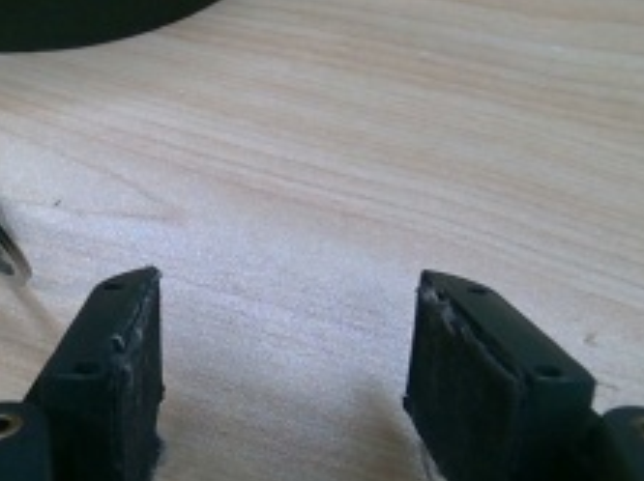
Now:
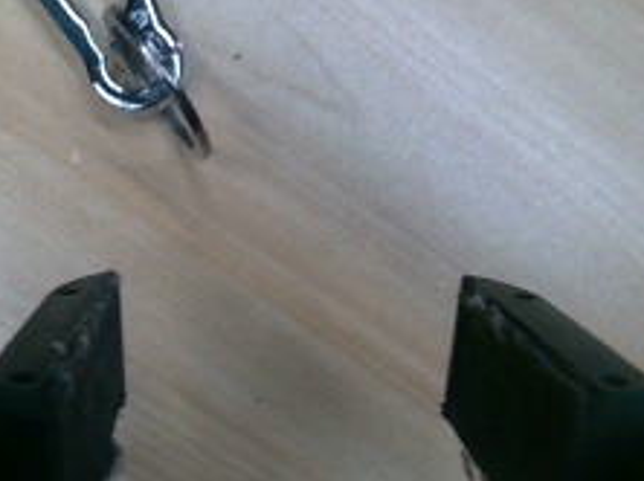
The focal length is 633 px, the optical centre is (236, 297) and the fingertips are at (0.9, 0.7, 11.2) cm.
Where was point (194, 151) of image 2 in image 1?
[23, 281]
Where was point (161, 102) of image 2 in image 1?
out of view
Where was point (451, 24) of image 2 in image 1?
[244, 130]
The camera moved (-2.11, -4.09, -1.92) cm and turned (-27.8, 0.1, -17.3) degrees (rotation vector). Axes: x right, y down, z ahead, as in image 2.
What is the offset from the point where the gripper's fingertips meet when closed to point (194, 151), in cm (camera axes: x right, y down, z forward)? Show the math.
Same point in image 1: (23, 281)
Lens distortion: small
With the camera's turn undone = (23, 281) rotated by (27.8, -0.1, 17.3) degrees = (54, -133)
Parallax in y = -133 - 151 = -284 px
Pixels from centre = -133 - 297 = -430 px
Depth = (focal length × move down - pixels from centre × move ahead) / parallax = (633 × (-4.09) - (-430) × (-1.92)) / (-284) = (-2588.97 - 825.6) / (-284) = -3414.57 / (-284) = 12.0 cm
Right of the camera = (x - centre x) × depth / focal length = (194 - 236) × 12.0 / 633 = -0.8 cm
Down from the camera = (y - centre y) × depth / focal length = (151 - 297) × 12.0 / 633 = -2.8 cm
Offset = (right, down, depth) - fingertips = (-0.8, -2.8, 12.0) - (0.9, 0.7, 11.2) = (-1.7, -3.5, 0.8) cm
Between the fingers? no
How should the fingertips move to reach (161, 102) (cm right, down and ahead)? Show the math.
Same point in image 1: out of view, so can't triangulate
Depth by eye ≈ 12.3 cm
Right of the camera = (x - centre x) × depth / focal length = (161 - 236) × 12.3 / 633 = -1.5 cm
Down from the camera = (y - centre y) × depth / focal length = (102 - 297) × 12.3 / 633 = -3.8 cm
Offset = (right, down, depth) - fingertips = (-1.5, -3.8, 12.3) - (0.9, 0.7, 11.2) = (-2.4, -4.5, 1.1) cm
Between the fingers? no
